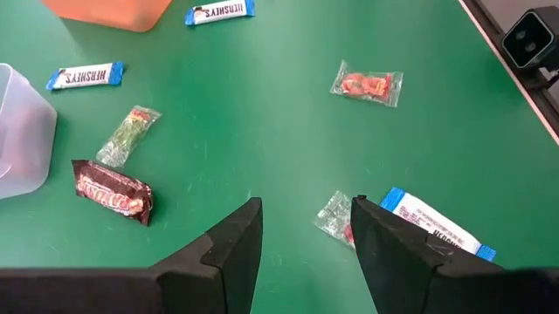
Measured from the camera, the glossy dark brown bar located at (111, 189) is 266 millimetres away.
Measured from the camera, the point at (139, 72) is 353 millimetres away.
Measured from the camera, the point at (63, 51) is 380 millimetres away.
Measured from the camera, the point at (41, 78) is 363 millimetres away.
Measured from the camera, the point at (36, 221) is 282 millimetres away.
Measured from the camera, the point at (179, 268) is 57 millimetres away.
